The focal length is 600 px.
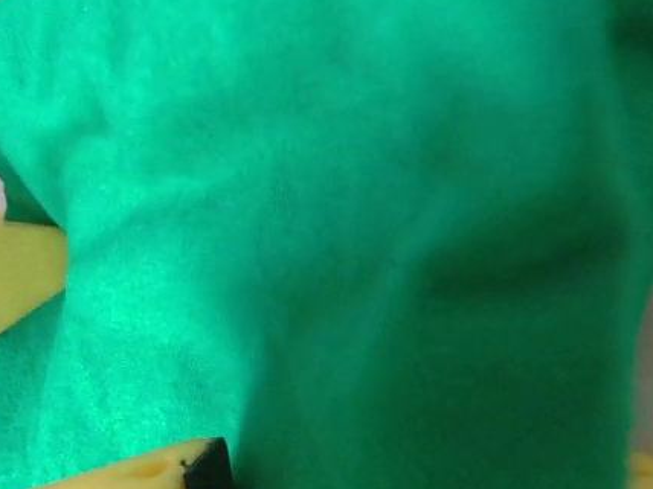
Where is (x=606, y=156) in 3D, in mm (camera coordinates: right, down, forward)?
(38, -12, 79)

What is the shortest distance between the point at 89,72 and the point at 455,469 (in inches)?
4.92

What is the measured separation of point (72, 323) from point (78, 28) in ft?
0.245

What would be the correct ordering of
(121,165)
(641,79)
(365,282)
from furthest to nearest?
(121,165) > (365,282) > (641,79)

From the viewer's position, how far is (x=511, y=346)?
0.081 metres

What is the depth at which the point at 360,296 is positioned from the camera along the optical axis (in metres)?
0.102

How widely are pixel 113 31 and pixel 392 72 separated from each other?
0.252 feet

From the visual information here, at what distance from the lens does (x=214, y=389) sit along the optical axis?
12.6 cm

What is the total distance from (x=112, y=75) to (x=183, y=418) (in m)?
0.080

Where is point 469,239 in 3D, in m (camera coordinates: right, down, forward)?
(0.021, -0.001, 0.087)

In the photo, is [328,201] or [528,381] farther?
[328,201]

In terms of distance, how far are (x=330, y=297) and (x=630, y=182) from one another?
53 mm

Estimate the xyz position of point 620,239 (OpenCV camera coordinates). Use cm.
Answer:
(4.1, -0.1, 7.9)

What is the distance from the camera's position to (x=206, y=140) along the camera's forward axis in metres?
0.130

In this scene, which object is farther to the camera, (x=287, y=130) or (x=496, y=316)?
(x=287, y=130)

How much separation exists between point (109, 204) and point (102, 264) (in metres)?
0.015

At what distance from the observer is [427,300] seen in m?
0.089

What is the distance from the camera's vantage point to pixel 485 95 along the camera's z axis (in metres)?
0.087

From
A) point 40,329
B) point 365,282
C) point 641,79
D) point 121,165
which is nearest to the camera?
point 641,79

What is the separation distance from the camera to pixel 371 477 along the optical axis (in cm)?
8.7

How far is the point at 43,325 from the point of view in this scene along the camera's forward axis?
0.178m

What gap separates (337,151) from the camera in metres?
0.108

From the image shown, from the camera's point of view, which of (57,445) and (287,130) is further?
(57,445)
